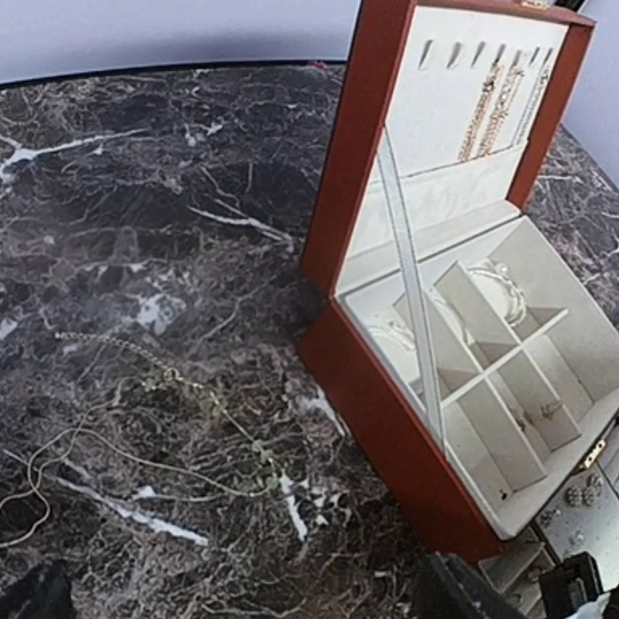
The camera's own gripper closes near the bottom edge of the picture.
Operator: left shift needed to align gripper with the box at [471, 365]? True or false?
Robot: False
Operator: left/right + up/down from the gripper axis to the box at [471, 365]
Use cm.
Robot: 15.2 cm right / 9.1 cm down
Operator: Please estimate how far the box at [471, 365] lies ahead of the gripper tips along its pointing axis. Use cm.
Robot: 23.2 cm
